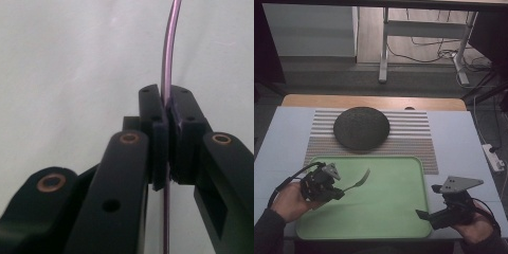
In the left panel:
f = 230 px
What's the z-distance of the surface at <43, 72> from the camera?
15.3 cm
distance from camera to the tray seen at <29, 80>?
15.2 cm
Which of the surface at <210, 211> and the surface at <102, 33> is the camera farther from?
The surface at <102, 33>
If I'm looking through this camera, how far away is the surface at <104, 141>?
14.9 cm
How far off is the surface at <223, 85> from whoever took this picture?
15.6 cm
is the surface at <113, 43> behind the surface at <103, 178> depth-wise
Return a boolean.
True
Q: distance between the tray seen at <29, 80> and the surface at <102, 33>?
5.7 cm
